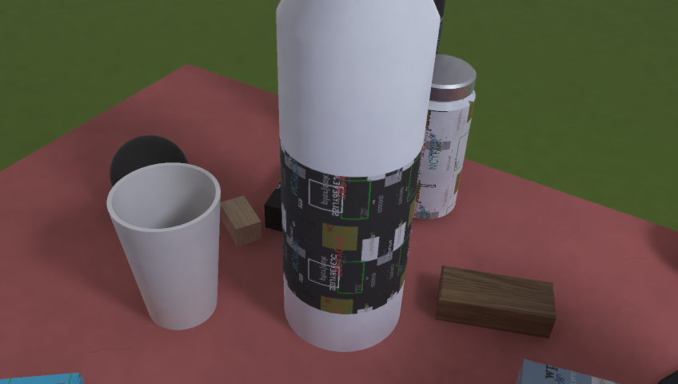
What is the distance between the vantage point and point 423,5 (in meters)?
0.327

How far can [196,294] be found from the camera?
0.449 m

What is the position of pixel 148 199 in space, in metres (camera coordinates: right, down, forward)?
(-0.134, 0.005, 0.457)

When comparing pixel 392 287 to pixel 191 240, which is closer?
pixel 191 240

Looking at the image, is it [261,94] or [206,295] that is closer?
[206,295]

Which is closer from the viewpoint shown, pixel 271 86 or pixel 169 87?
pixel 169 87

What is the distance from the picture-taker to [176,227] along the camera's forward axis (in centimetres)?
40.0

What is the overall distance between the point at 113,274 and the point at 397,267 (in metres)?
0.232

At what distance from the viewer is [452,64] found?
1.694 ft

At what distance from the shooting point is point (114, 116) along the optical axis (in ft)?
2.264

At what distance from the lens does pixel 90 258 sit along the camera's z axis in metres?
0.523

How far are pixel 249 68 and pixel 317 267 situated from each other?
2361 mm

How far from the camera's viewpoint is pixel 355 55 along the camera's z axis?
31.7 centimetres

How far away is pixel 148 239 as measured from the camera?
401mm

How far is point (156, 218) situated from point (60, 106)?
7.065 feet

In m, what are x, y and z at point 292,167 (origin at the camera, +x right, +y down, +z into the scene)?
(-0.027, -0.014, 0.380)

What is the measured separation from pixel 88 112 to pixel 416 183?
2215 millimetres
